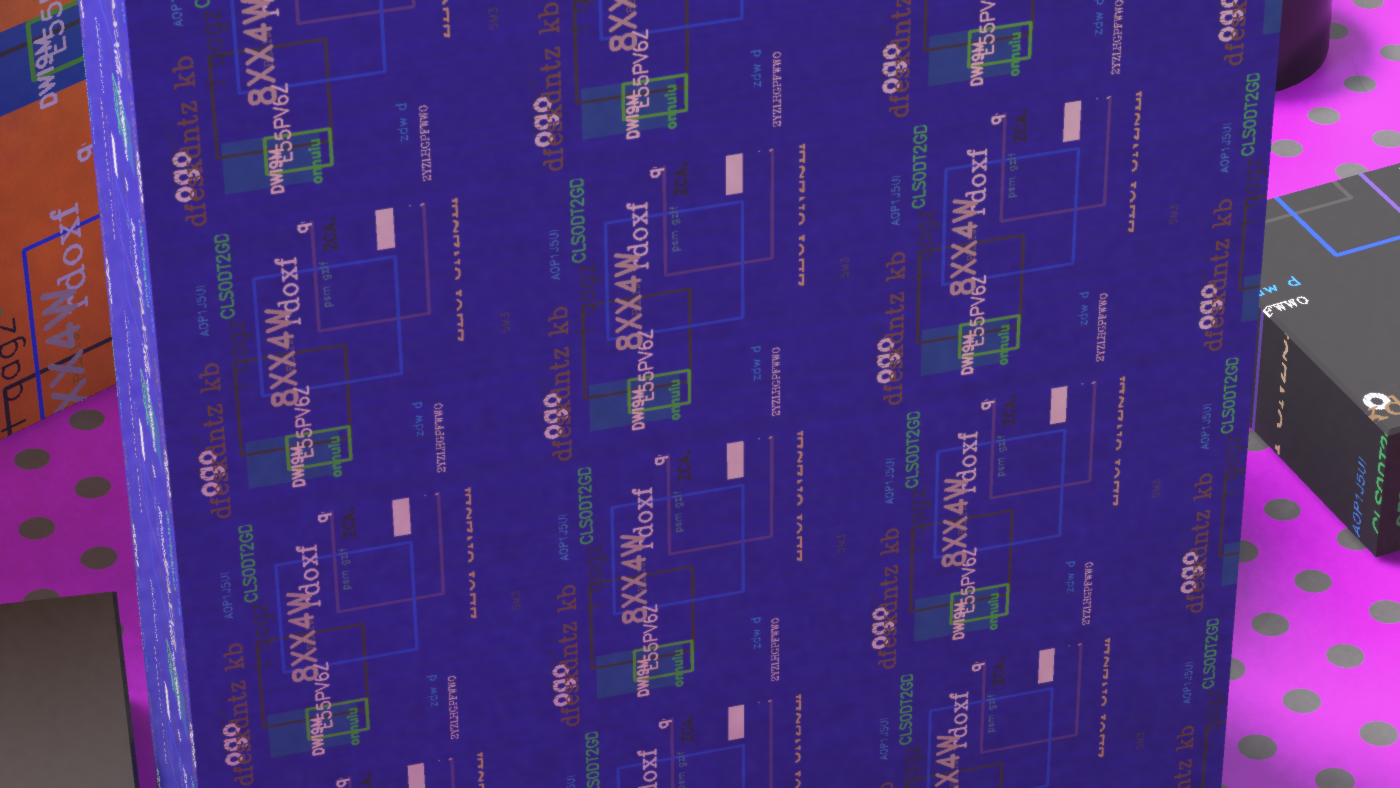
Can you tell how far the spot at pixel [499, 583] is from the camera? 695 millimetres
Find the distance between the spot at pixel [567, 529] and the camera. 692 millimetres
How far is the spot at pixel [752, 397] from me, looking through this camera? 687 millimetres
